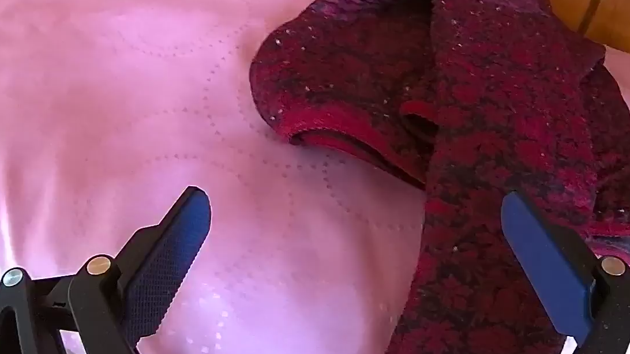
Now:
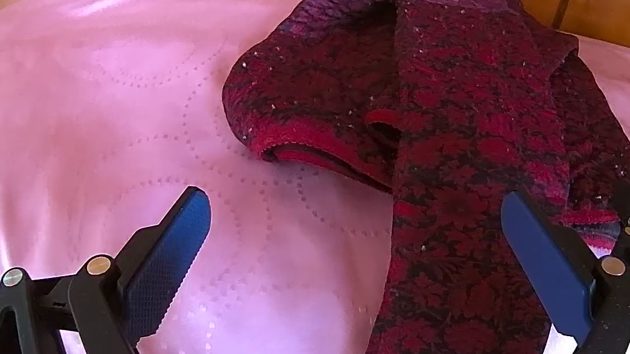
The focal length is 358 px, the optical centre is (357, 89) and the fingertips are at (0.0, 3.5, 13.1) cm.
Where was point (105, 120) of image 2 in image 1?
[121, 90]
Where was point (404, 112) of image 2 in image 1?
[442, 106]
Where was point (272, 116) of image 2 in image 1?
[305, 99]
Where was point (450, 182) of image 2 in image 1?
[485, 182]
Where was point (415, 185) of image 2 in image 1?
[451, 183]
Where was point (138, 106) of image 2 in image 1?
[157, 77]
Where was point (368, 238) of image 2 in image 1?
[393, 233]
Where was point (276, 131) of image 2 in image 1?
[309, 114]
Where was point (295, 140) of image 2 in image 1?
[328, 126]
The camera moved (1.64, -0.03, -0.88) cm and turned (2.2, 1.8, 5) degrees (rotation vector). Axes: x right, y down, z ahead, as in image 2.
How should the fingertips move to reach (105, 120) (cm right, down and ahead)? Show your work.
In image 1: (121, 90)
Lens distortion: too large to triangulate
Estimated depth ≈ 26.0 cm
Right of the camera ≈ -22.4 cm
Down from the camera ≈ 2.8 cm
Offset = (right, down, depth) - fingertips = (-22.4, 2.8, 26.0) - (0.0, 3.5, 13.1) = (-22.4, -0.7, 12.9) cm
If I closed now, would that point be between the fingertips? no
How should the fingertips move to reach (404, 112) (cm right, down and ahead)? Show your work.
In image 1: (442, 106)
Lens distortion: small
Corrected for the turn = (442, 106) rotated by (-2.2, -1.8, -5) degrees = (432, 113)
Parallax in x = 432 - 404 = 28 px
Pixels from centre = 432 - 357 = 75 px
Depth = (focal length × move right - pixels from centre × move ahead) / parallax = (358 × 1.64 - 75 × (-0.88)) / 28 = (587.12 - (-66)) / 28 = 653.12 / 28 = 23.3 cm
Right of the camera = (x - centre x) × depth / focal length = (404 - 357) × 23.3 / 358 = 3.1 cm
Down from the camera = (y - centre y) × depth / focal length = (112 - 89) × 23.3 / 358 = 1.5 cm
Offset = (right, down, depth) - fingertips = (3.1, 1.5, 23.3) - (0.0, 3.5, 13.1) = (3.1, -2.0, 10.2) cm
If I closed now, would that point be between the fingertips? no
